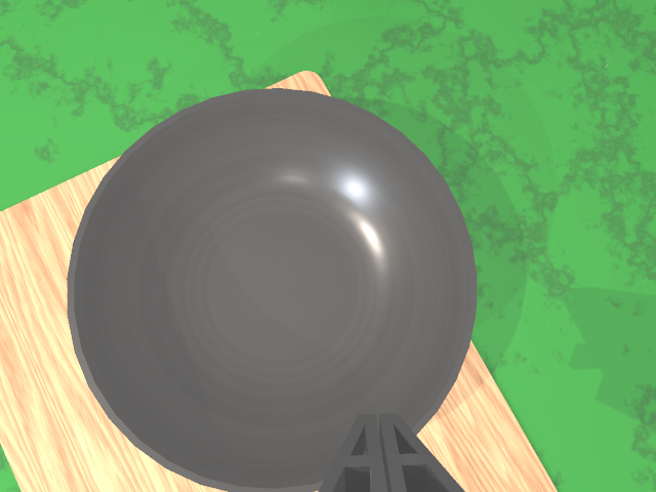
Checking: how far is the spot at pixel (76, 177) from my camera right now? (Unit: cm) Digits only.
Answer:
26.6
What's the straight distance from the bowl located at (269, 287) over to the spot at pixel (485, 414)? (Unit: cm) Digits only.
Answer:
13.1
how far away is the bowl located at (269, 287) from the camera in this shot
(Unit: cm) Digits only.
Answer:
25.9
Depth estimate for the spot at pixel (598, 211), please. (Unit: cm) Digits only.
Answer:
28.5
What's the depth to the spot at pixel (485, 414)? (Unit: cm) Digits only.
Answer:
25.9
Estimate depth: the spot at pixel (386, 217). (Unit: cm) Digits only.
Answer:
25.7
If I drew a straight line from the spot at pixel (386, 217) to the spot at pixel (545, 380), how long would it be? (Unit: cm) Digits only.
Answer:
12.2
